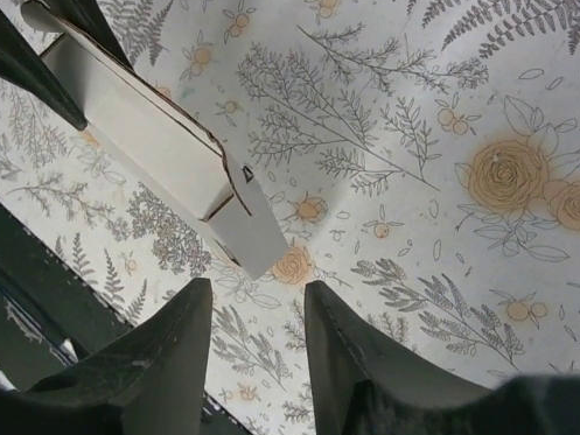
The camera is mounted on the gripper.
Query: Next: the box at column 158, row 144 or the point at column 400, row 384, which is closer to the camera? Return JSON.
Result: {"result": "point at column 400, row 384"}
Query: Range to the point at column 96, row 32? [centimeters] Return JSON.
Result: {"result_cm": 20.8}
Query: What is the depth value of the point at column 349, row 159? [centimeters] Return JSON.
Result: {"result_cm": 32.3}
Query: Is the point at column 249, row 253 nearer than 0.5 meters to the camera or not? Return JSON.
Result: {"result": true}
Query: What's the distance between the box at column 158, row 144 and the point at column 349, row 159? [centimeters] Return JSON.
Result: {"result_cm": 15.2}
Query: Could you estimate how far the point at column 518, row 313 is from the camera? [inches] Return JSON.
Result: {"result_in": 11.6}
